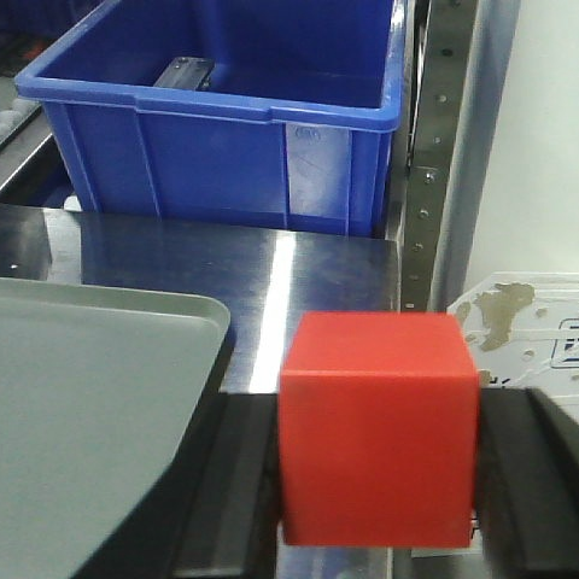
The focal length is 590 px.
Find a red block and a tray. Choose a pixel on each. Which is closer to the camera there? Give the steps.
Red block: at (379, 395), depth ≈ 9.8 cm
Tray: at (100, 370), depth ≈ 42.2 cm
Depths: 9.8 < 42.2
Closer: red block
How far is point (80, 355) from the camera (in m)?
0.434
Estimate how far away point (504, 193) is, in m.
0.817
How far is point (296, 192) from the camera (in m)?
0.596
